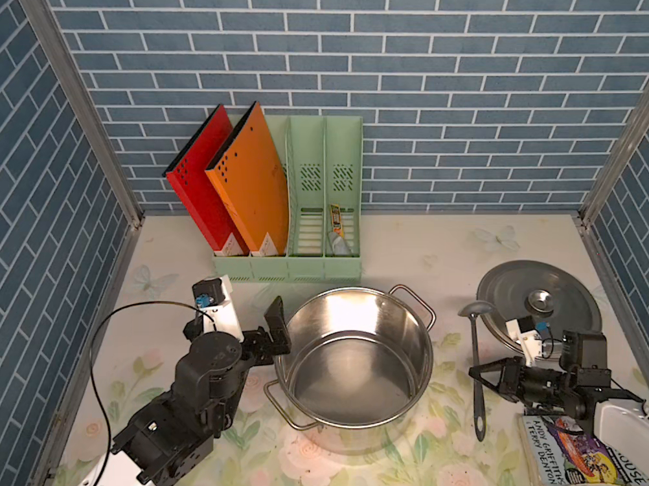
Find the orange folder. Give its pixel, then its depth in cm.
(249, 175), 90.9 cm
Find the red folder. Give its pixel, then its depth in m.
(188, 171), 0.906 m
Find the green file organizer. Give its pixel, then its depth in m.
(323, 158), 1.106 m
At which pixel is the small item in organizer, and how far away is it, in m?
(340, 244), 1.147 m
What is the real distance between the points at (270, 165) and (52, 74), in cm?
45.8
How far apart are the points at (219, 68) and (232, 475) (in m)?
0.776
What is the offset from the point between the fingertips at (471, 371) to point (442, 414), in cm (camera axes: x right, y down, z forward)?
-4.3, 9.2, 3.9
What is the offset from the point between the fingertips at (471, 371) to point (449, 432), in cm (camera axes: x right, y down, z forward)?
-3.5, 11.6, 1.4
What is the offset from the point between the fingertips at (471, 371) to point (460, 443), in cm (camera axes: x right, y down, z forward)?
-1.7, 13.3, 0.6
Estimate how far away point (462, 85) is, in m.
0.992
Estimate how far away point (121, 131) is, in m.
1.075
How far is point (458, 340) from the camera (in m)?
1.000
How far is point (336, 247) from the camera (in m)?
1.139
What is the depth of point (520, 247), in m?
1.174
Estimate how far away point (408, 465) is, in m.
0.841
